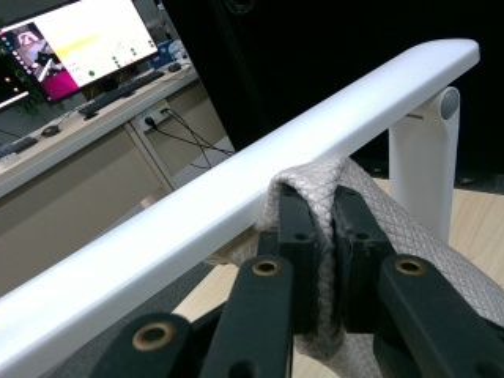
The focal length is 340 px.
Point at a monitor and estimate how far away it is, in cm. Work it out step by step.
Location: (77, 43)
Edge pixels: (24, 71), (141, 16)
Span in the image = sqrt((141 - 24)^2 + (71 - 16)^2) = 129 px
True span: about 59.9 cm
Depth = focal length * true span / span in the image = 340 * 59.9 / 129 = 157.9 cm
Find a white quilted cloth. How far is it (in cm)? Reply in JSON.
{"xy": [416, 244], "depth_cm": 11.4}
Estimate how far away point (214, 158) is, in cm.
218.5
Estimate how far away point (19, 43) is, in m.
1.50
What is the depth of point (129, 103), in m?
1.49
